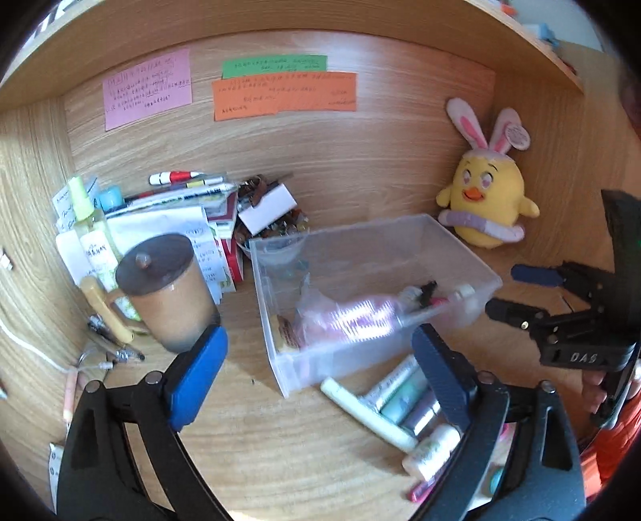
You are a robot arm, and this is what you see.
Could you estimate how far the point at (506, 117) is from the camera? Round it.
about 0.31 m

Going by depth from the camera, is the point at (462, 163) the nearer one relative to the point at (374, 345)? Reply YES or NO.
NO

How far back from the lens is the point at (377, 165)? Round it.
about 0.39 m

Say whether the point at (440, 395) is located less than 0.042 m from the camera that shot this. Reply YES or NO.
NO

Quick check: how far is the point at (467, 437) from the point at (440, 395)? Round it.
about 0.03 m

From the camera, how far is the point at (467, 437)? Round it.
about 0.04 m

